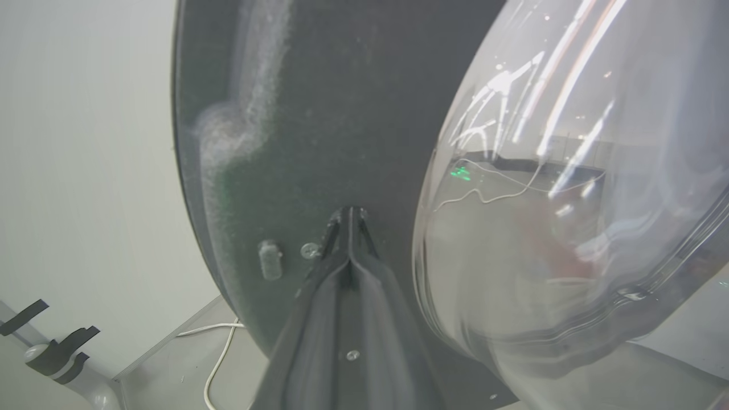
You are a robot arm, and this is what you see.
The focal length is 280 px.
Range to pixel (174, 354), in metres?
0.726 m
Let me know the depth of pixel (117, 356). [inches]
23.0 in
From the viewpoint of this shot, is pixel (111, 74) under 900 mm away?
yes
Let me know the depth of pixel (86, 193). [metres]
0.469 m
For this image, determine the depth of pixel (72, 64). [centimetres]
40.8 cm
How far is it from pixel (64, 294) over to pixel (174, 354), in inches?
13.8 in
